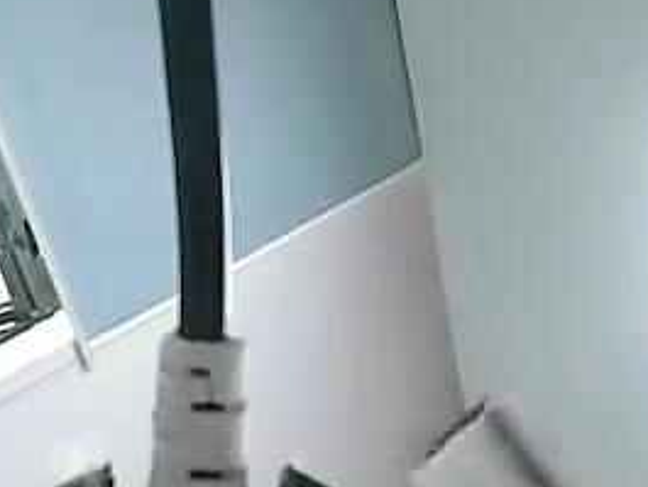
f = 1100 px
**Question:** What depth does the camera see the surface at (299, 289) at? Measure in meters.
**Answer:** 3.01 metres

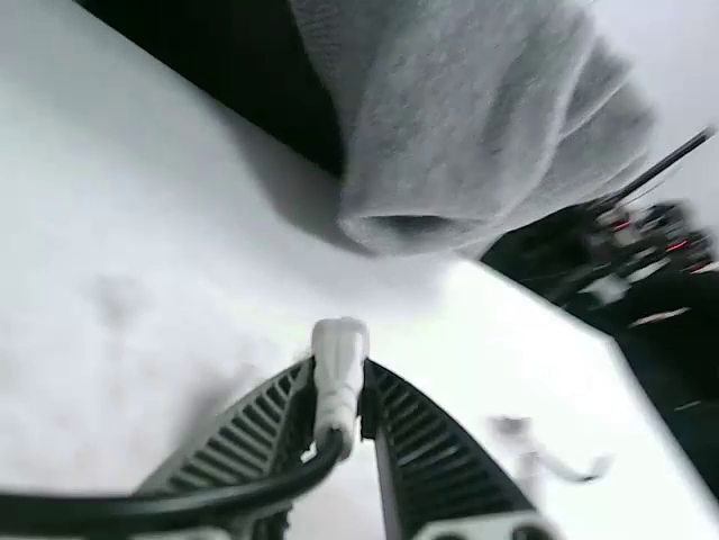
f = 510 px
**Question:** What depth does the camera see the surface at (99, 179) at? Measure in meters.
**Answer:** 0.28 metres

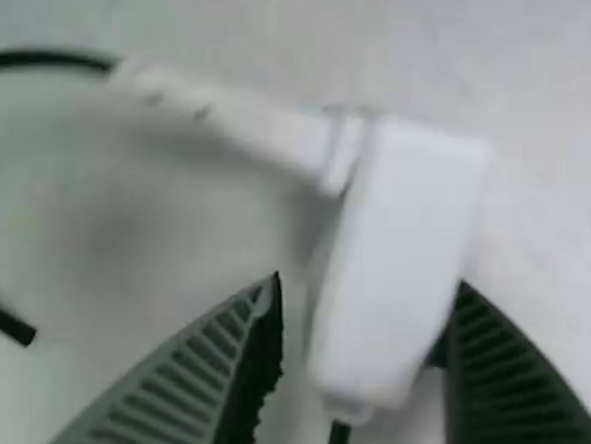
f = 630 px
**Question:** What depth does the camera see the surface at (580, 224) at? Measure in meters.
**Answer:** 0.12 metres

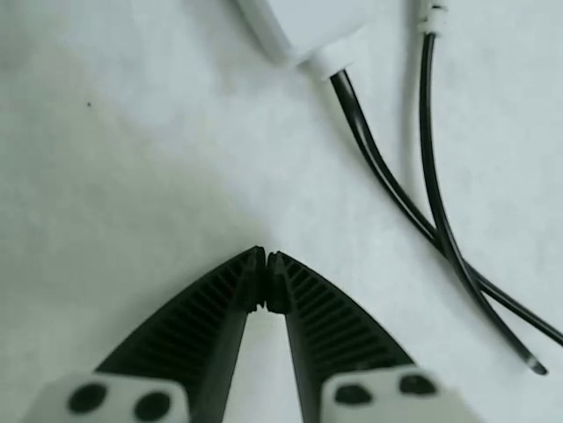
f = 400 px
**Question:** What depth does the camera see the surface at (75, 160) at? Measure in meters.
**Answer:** 0.12 metres

